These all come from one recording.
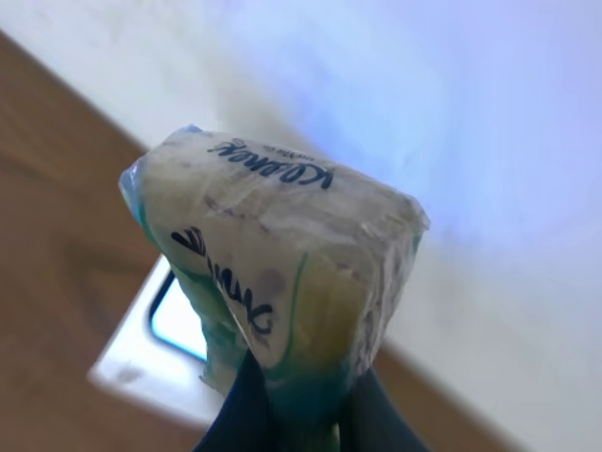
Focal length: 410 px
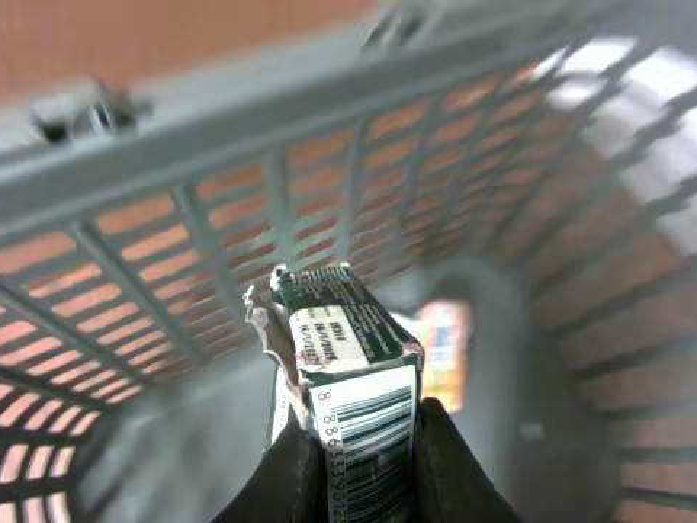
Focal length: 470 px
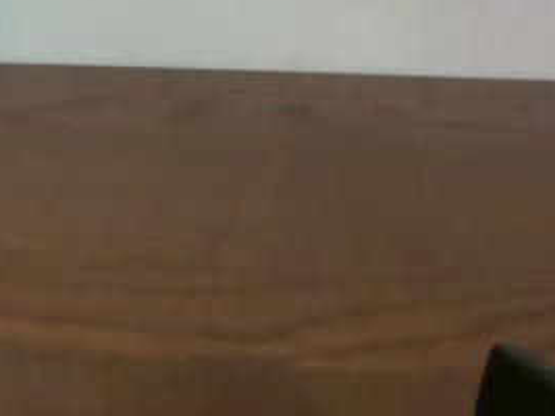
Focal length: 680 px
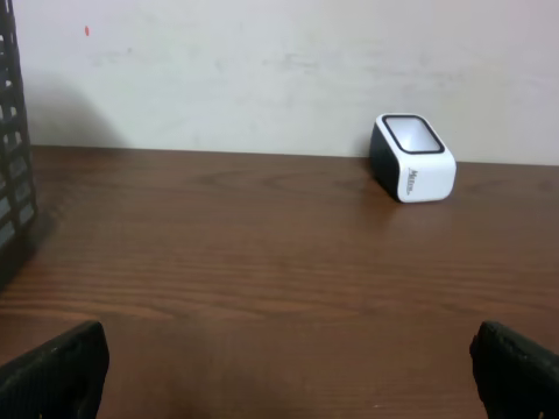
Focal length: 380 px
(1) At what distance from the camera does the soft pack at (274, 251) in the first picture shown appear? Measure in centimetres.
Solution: roughly 6.8 centimetres
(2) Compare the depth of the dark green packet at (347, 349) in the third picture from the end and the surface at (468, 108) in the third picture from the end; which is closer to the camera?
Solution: the dark green packet at (347, 349) in the third picture from the end
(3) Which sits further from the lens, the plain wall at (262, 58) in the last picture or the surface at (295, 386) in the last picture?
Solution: the plain wall at (262, 58) in the last picture
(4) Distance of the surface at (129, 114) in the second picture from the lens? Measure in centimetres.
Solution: roughly 14.1 centimetres
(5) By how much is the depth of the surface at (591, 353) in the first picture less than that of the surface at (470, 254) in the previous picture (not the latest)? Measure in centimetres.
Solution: 15.1 centimetres
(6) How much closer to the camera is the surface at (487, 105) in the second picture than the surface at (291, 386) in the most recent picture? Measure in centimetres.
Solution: 4.5 centimetres
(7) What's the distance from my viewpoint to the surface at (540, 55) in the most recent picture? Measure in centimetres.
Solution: roughly 55.4 centimetres
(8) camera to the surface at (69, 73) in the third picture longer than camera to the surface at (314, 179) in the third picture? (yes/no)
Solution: yes
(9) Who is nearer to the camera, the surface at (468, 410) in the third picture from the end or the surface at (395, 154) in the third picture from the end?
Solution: the surface at (395, 154) in the third picture from the end
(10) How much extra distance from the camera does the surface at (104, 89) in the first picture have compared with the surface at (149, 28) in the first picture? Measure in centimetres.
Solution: roughly 5.5 centimetres
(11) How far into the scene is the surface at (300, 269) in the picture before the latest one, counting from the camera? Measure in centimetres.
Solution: roughly 38.0 centimetres
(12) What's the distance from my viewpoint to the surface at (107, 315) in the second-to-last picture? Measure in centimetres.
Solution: roughly 33.1 centimetres
